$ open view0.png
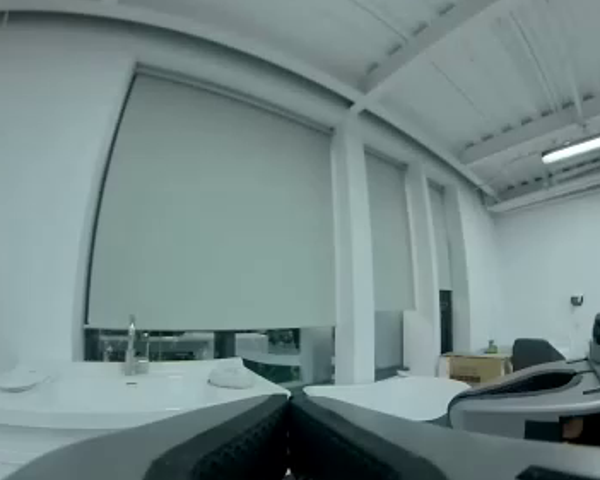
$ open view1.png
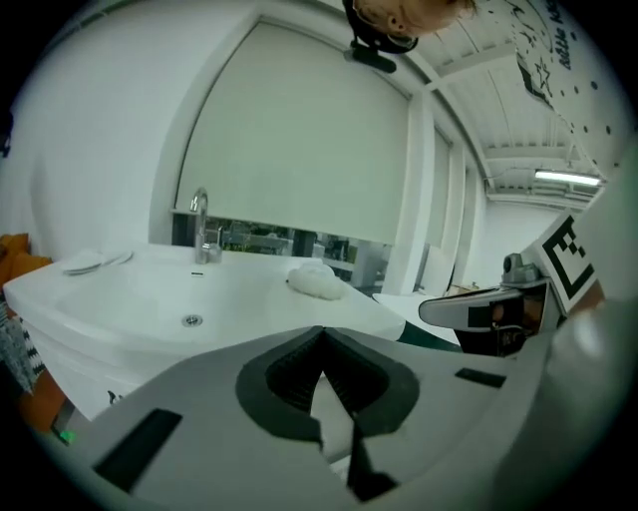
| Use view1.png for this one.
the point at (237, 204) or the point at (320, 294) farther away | the point at (237, 204) |
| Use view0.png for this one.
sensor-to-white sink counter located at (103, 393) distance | 0.6 m |
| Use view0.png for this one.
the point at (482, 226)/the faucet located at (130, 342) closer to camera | the faucet located at (130, 342) |
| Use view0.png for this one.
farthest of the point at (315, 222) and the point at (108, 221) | the point at (315, 222) |
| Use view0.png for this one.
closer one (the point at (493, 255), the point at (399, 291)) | the point at (399, 291) |
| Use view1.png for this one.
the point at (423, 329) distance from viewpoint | 0.5 m |
